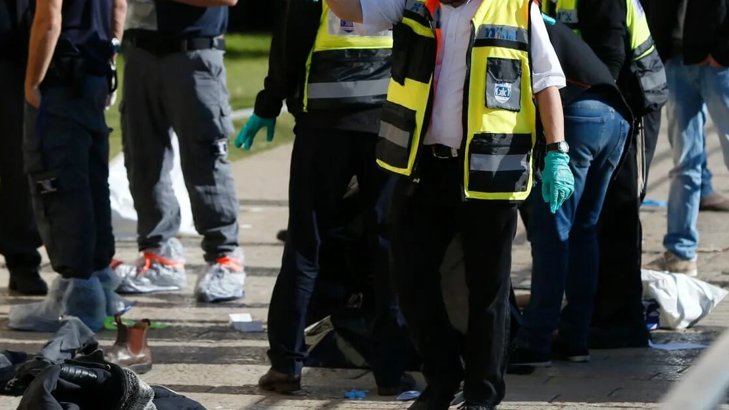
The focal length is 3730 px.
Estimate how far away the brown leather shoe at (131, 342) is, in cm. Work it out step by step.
Edges: (140, 319), (140, 374)
Actual size across the line of sight ≈ 20.1 cm
Size in pixels = 374 − 319 = 55 px
Depth = focal length × actual size ÷ size in pixels = 3730 × 20.1 ÷ 55 = 1363.1 cm
